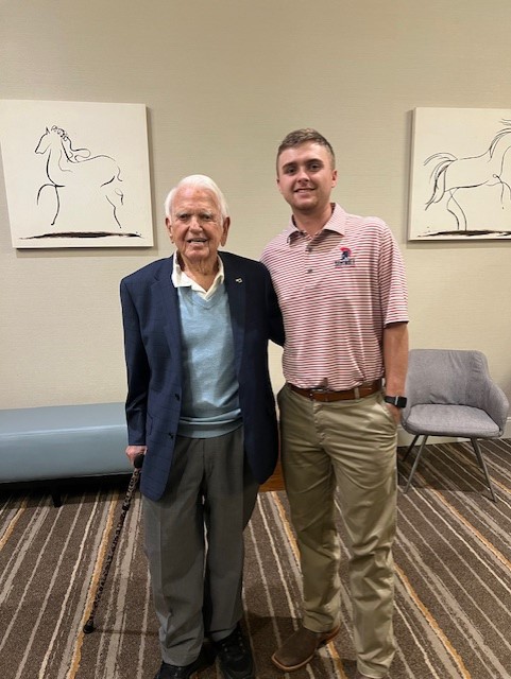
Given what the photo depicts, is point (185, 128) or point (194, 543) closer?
point (194, 543)

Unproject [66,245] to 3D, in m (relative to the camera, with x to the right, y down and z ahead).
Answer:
(-1.12, -0.56, 2.90)

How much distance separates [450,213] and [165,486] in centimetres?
266

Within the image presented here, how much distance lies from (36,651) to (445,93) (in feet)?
11.8

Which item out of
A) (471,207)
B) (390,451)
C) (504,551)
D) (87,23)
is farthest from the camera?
(471,207)

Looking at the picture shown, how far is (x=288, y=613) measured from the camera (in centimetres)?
193

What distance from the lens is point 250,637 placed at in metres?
1.82

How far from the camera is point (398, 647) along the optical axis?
68.7 inches

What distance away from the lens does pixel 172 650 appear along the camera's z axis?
1593 mm

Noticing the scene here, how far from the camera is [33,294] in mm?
2965

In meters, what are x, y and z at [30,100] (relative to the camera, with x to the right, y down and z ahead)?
(-1.26, -1.34, 2.74)

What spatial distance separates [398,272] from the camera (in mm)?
1441

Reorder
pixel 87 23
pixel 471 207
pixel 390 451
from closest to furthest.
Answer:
pixel 390 451 → pixel 87 23 → pixel 471 207

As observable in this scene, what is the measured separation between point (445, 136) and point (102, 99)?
2.11 meters

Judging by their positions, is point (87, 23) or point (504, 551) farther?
point (87, 23)

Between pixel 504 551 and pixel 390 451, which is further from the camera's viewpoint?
pixel 504 551

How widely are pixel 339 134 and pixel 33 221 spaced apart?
1.92m

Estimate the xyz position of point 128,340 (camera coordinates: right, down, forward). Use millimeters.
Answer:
(-392, 2, 1502)

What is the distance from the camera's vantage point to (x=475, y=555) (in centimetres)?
226

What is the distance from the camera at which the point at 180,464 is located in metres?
1.50

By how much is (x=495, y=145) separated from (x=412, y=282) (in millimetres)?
1012

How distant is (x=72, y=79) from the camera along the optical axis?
109 inches

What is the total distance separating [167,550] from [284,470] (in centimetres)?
45
